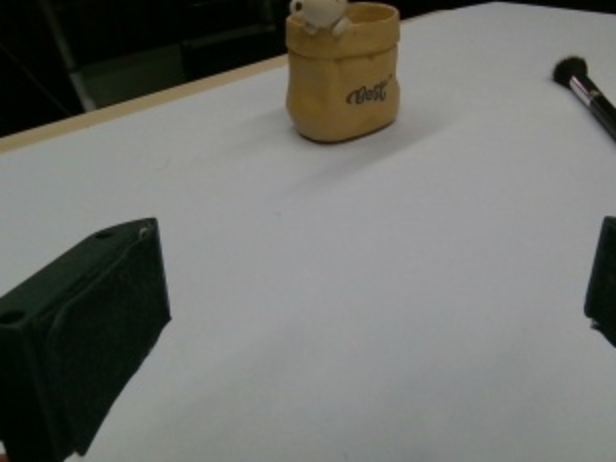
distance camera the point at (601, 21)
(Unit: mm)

511 mm

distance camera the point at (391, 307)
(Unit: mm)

182 mm

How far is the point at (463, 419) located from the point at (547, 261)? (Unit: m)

0.094 m

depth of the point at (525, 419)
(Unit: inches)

5.4 in

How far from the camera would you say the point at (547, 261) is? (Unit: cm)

19.3 cm

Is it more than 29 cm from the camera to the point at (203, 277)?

Nope

